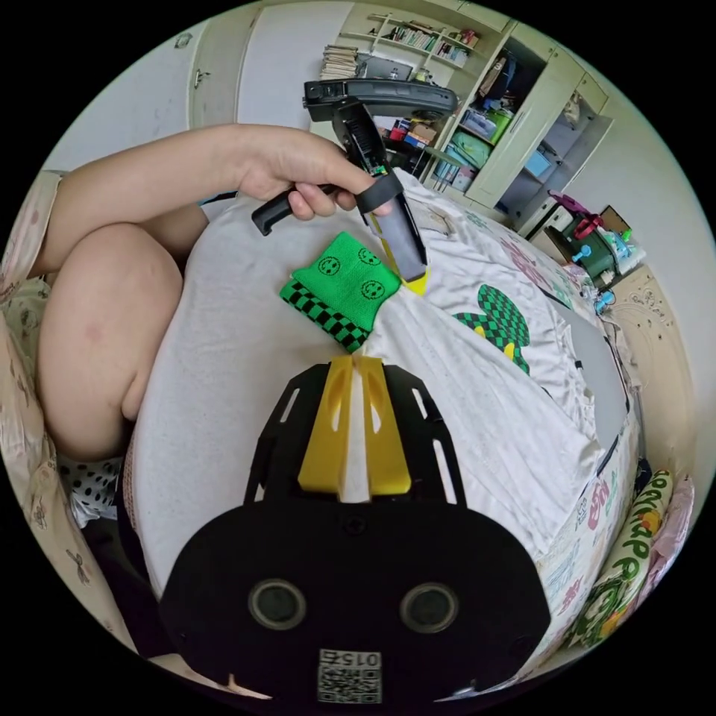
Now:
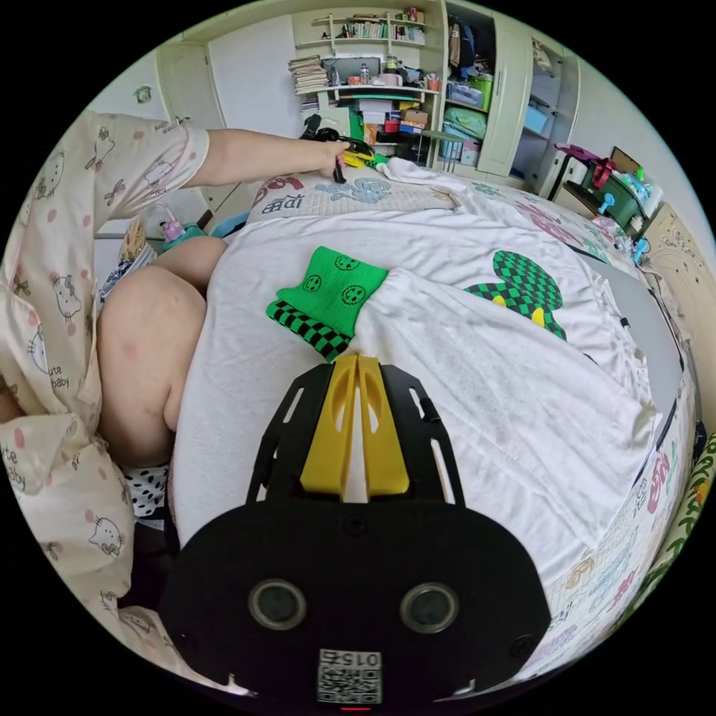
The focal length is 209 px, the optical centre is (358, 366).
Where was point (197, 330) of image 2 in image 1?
[171, 303]
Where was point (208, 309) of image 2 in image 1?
[186, 285]
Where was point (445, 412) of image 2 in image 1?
hidden
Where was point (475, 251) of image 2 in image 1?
[464, 281]
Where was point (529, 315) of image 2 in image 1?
[503, 348]
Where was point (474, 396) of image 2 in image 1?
[457, 415]
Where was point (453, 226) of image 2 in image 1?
[447, 252]
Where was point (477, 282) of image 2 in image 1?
[463, 310]
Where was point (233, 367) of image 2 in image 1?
[215, 355]
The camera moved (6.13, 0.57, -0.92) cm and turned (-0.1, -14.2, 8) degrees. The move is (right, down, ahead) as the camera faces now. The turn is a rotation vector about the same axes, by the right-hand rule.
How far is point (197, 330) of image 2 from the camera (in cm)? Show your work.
Match in image 1: (171, 303)
Lens distortion: too large to triangulate
Estimated depth ≈ 31.0 cm
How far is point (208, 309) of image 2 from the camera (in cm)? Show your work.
Match in image 1: (186, 285)
Lens distortion: too large to triangulate
Estimated depth ≈ 32.0 cm
